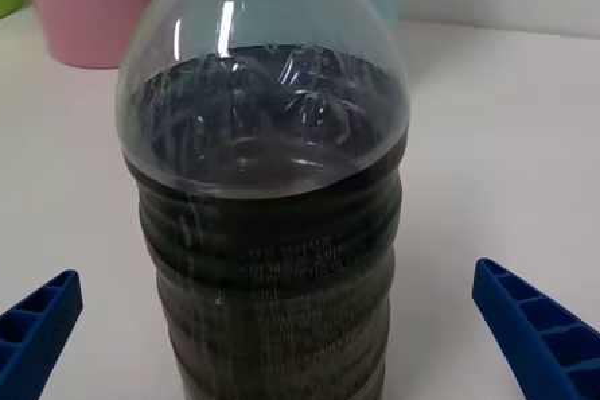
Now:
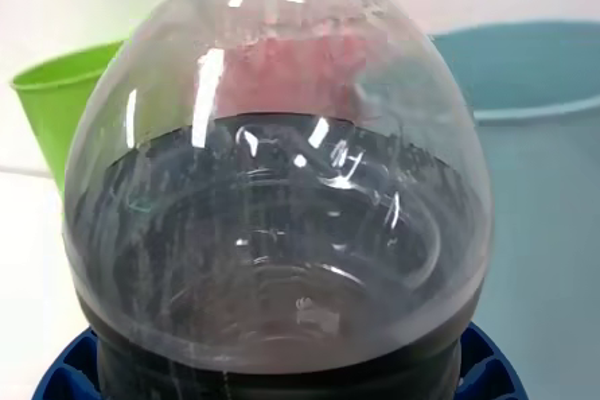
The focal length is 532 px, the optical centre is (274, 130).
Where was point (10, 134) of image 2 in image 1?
out of view
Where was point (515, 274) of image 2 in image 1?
out of view
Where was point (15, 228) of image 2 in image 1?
out of view
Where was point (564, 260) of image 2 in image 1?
out of view
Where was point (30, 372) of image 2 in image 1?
out of view
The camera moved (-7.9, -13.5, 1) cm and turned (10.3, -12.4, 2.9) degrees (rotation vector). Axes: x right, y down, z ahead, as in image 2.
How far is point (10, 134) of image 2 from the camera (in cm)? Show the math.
In image 1: out of view, so can't triangulate
Estimated depth ≈ 88.0 cm
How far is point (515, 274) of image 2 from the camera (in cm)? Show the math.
In image 1: out of view, so can't triangulate
Estimated depth ≈ 26.4 cm
